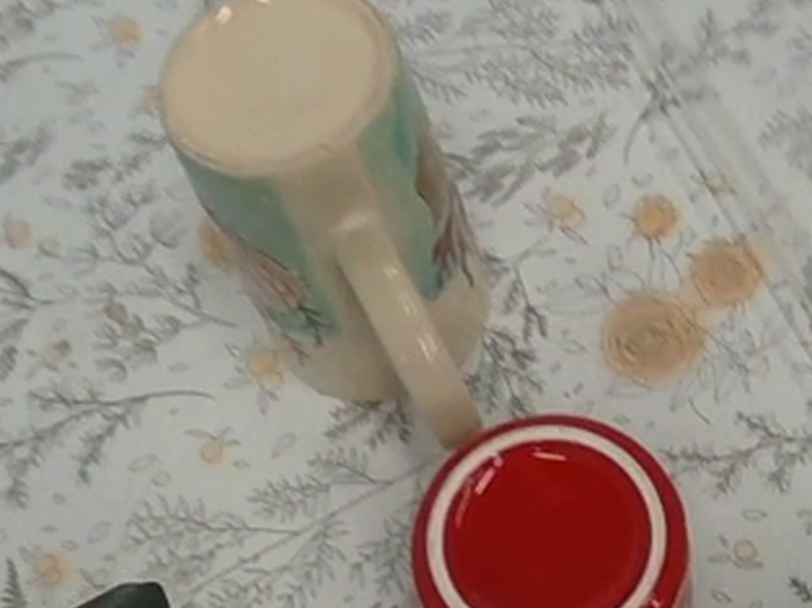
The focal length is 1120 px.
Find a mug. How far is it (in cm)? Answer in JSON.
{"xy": [293, 117], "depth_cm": 32.4}
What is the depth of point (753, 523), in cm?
40.5
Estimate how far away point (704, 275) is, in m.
0.444
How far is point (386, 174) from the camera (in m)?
0.339
